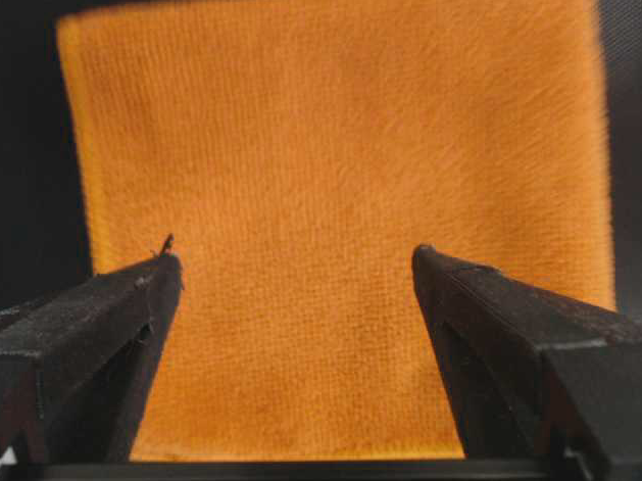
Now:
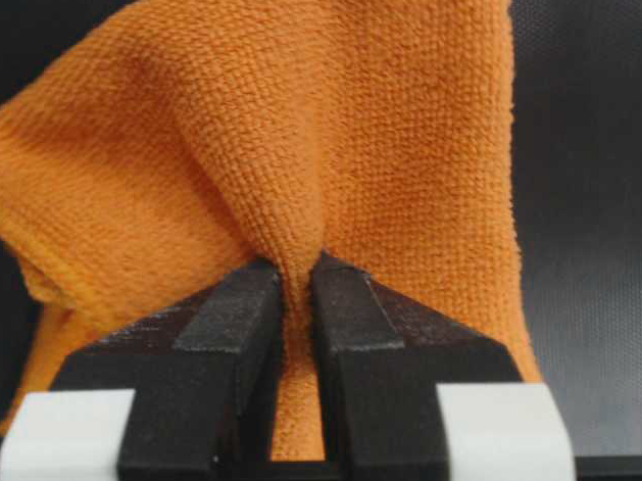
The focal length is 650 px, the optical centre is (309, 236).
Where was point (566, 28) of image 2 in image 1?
out of view
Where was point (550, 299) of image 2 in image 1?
[626, 295]
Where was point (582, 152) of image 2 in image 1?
out of view
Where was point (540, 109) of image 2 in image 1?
[630, 130]
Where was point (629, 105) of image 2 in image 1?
out of view
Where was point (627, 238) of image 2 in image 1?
out of view
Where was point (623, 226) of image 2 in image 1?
out of view
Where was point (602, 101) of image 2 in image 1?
out of view
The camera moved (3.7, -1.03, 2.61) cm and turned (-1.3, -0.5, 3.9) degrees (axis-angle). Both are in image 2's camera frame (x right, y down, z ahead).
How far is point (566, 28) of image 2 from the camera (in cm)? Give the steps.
Same point in image 1: out of view, so can't triangulate
Estimated depth: about 16.4 cm
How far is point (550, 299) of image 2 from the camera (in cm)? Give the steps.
Same point in image 1: (626, 295)
Lens distortion: small
Without the rotation = (626, 295) rotated by (1.3, 0.5, -3.9) degrees = (635, 258)
Parallax in x = 635 - 550 = 85 px
Pixels from centre = 635 - 309 = 326 px
Depth = (focal length * move right - pixels from centre * move ahead) / parallax = (650 * 3.7 - 326 * 2.61) / 85 = (2405 - 850.86) / 85 = 1554.14 / 85 = 18.3 cm
